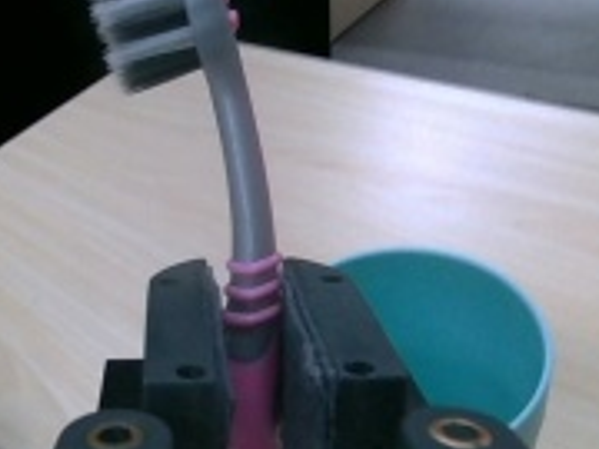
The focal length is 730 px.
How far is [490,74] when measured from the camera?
1.839 meters

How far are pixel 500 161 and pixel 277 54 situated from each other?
231 mm

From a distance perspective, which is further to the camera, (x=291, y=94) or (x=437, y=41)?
(x=437, y=41)

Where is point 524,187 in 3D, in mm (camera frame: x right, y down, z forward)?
(122, -19, 431)

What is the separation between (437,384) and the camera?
28.3cm

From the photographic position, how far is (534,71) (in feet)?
5.970

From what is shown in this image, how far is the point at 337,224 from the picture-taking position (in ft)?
1.421

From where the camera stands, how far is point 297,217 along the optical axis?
0.443 meters

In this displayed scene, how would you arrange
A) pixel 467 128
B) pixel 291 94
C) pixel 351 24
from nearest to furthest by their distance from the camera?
pixel 467 128
pixel 291 94
pixel 351 24

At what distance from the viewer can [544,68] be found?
1819 millimetres

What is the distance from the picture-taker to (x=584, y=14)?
77.35 inches

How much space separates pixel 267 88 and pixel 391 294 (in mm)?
339

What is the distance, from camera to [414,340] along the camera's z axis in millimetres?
276

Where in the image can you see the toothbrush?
[247,204]

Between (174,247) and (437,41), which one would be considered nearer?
(174,247)

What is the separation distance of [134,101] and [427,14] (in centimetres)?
167.8

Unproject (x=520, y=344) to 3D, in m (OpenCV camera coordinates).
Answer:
(0.069, 0.039, 0.242)

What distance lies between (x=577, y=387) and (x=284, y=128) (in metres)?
0.275
